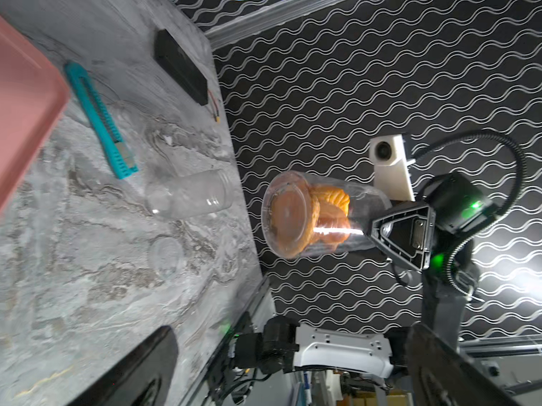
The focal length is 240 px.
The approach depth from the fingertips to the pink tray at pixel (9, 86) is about 19.8cm.
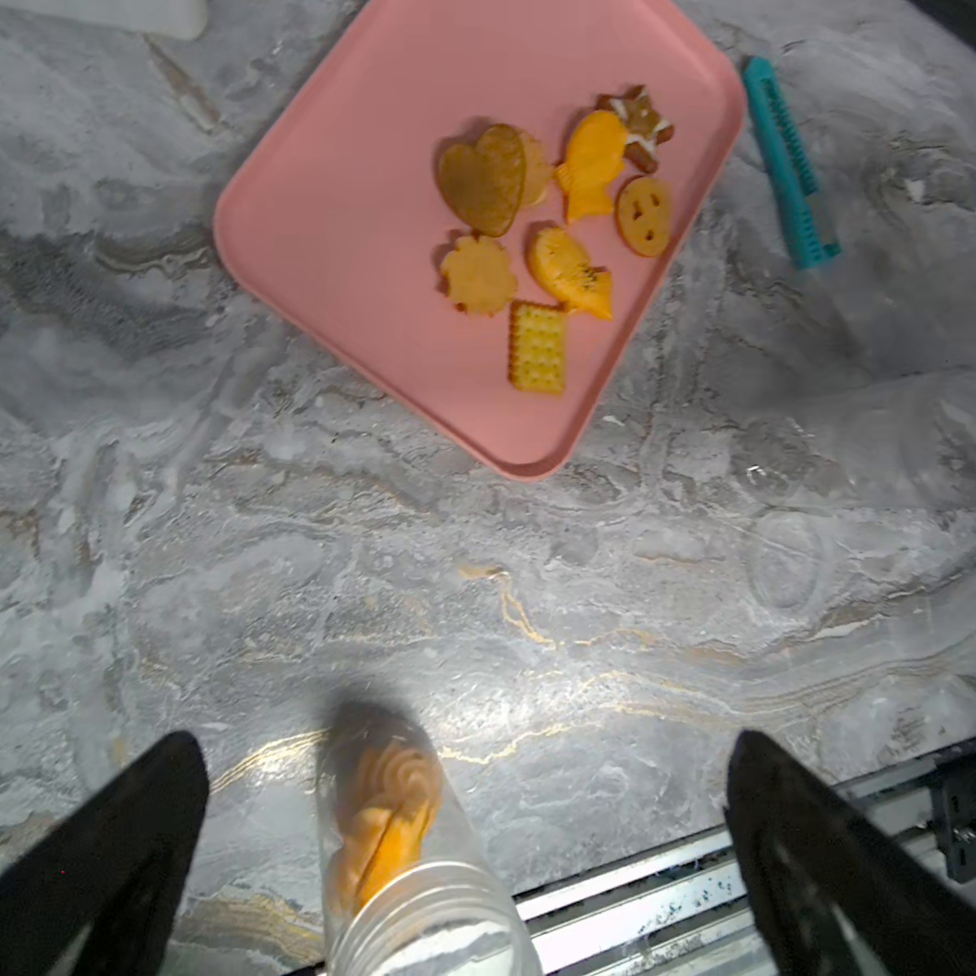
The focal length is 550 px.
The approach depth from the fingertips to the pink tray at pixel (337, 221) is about 25.2cm.
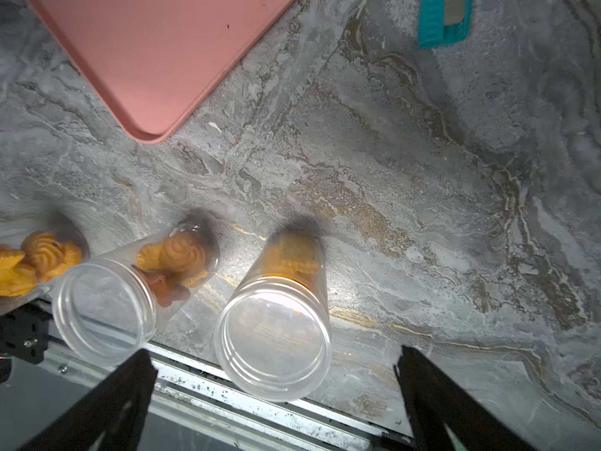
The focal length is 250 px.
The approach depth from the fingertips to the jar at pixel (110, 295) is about 5.5cm.
